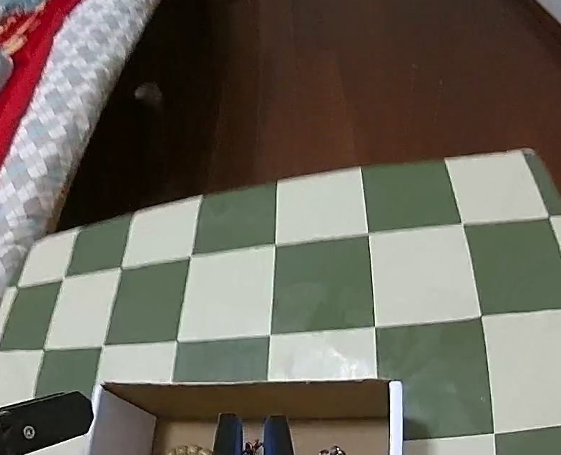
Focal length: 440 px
### How far away from the viewer does the spot at 4,285 sit? No need to be exact. Reply in plain English.
The z-distance from the camera to the spot at 4,285 is 476 mm.

### i need the depth for the spot at 243,61
No need to be exact. Reply in plain English.
The z-distance from the camera to the spot at 243,61 is 1462 mm.

### Give me the range from the camera to the spot at 25,141. No need to be exact. Reply in plain English.
The camera is separated from the spot at 25,141 by 618 mm.

### how far away is the spot at 381,293 from the camera in this shot
No need to be exact. Reply in plain English.
The distance from the camera to the spot at 381,293 is 309 mm.

### Depth check: which is nearer the camera, the spot at 476,102 or the spot at 119,158? Reply in plain English.
Between the spot at 119,158 and the spot at 476,102, the nearer to the camera turns out to be the spot at 476,102.

